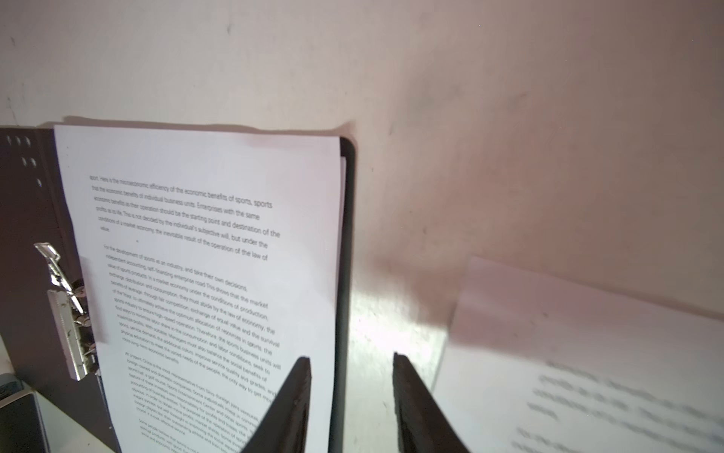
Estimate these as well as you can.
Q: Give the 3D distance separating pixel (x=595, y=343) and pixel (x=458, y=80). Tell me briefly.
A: Estimated: 9.3cm.
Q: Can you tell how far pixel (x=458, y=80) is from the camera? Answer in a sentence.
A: Pixel (x=458, y=80) sits about 8.3cm away.
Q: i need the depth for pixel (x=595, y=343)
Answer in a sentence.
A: I'd say 8.4cm.
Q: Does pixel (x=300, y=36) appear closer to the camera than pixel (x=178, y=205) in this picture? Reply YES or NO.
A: YES
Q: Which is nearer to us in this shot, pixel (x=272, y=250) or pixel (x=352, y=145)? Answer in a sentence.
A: Pixel (x=352, y=145) is nearer the lens.
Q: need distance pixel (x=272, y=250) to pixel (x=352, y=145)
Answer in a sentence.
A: I'd say 6.2cm.
